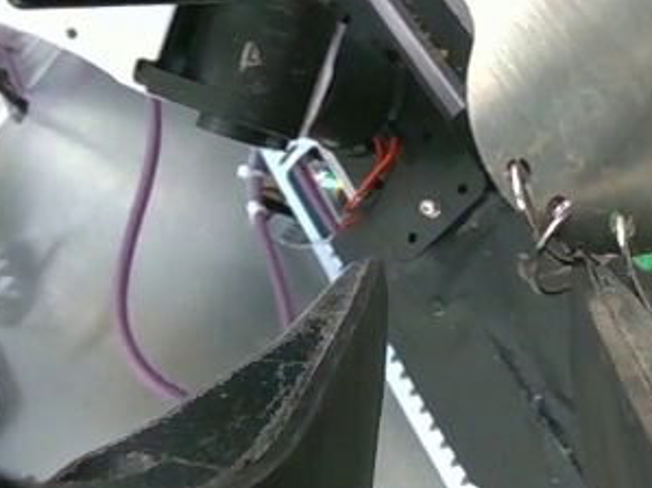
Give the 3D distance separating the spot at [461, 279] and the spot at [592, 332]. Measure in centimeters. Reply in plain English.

Straight-line distance, the spot at [461, 279] to the spot at [592, 332]: 38.5 cm.

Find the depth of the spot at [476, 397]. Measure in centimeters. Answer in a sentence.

The image puts the spot at [476, 397] at a depth of 48.2 cm.

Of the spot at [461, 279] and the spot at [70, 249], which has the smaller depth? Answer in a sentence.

Comparing the spot at [461, 279] with the spot at [70, 249], the nearer to the camera is the spot at [461, 279].

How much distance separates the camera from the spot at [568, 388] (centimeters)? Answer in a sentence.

The scene depth at the spot at [568, 388] is 44.9 cm.

